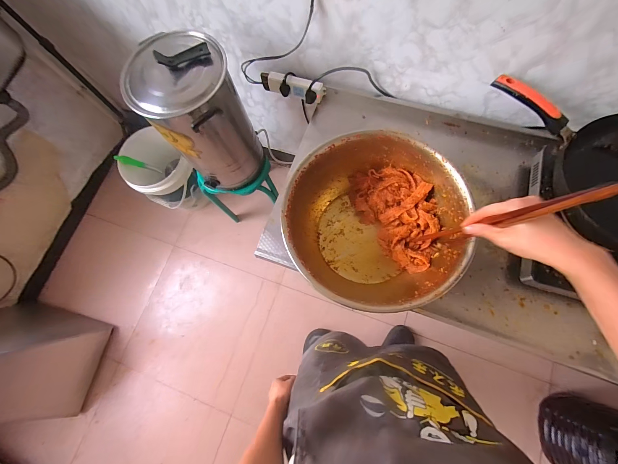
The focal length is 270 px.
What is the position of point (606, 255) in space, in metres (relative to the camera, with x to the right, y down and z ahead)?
(0.326, 0.026, 0.298)

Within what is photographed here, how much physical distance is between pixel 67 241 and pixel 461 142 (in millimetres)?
2014

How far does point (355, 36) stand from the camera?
2.307 ft

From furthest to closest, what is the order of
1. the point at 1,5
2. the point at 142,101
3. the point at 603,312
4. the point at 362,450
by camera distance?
the point at 1,5 → the point at 142,101 → the point at 603,312 → the point at 362,450

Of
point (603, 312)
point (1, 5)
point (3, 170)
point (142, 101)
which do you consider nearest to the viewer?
point (603, 312)

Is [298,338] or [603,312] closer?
[603,312]

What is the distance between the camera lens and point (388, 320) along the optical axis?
4.116ft

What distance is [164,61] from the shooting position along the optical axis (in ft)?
2.11

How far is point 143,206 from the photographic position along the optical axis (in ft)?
5.16

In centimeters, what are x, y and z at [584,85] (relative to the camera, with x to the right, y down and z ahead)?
(62.2, -32.9, 61.6)

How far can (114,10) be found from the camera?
0.96m

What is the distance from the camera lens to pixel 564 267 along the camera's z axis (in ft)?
1.03

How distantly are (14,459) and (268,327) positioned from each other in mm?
1309

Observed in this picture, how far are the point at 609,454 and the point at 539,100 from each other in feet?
3.66

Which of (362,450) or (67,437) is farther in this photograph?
(67,437)

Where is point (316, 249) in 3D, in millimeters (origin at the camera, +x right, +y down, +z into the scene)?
(20, 46, 731)

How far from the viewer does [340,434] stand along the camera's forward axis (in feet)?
0.85

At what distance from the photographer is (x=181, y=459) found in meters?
1.30

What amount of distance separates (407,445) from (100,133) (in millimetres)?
1973

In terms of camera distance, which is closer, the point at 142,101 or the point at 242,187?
the point at 142,101

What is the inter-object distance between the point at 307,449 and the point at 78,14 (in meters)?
1.67

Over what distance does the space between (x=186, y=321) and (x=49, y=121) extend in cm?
120.4

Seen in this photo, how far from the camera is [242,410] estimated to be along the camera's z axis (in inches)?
50.35
